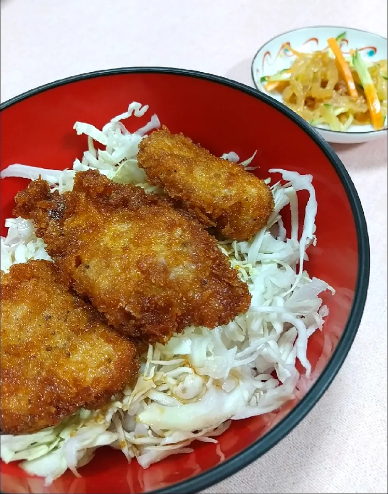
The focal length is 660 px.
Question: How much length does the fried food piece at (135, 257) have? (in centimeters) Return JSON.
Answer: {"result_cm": 10.4}

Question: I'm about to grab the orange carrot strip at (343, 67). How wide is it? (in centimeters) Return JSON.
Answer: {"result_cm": 0.5}

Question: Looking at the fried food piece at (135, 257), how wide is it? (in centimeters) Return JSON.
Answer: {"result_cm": 5.5}

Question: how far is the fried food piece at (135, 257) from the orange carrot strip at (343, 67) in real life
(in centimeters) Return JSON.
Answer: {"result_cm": 19.4}

